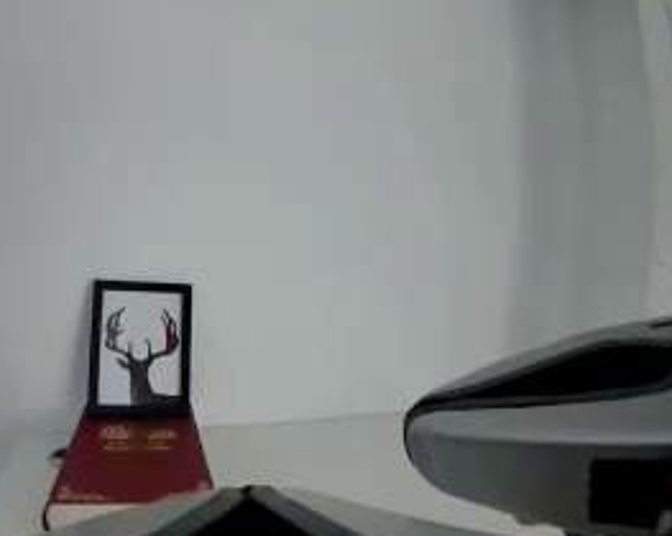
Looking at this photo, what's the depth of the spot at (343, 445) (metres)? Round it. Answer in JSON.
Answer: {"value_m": 0.60}
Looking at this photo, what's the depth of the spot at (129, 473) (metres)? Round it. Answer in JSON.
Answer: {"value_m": 0.34}
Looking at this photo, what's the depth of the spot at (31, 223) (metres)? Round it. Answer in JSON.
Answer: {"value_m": 0.44}
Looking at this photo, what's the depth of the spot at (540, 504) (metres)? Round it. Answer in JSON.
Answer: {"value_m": 0.09}
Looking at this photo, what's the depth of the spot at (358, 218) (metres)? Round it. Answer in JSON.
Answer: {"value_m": 0.70}
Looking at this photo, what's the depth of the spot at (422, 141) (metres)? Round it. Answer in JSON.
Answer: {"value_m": 0.76}
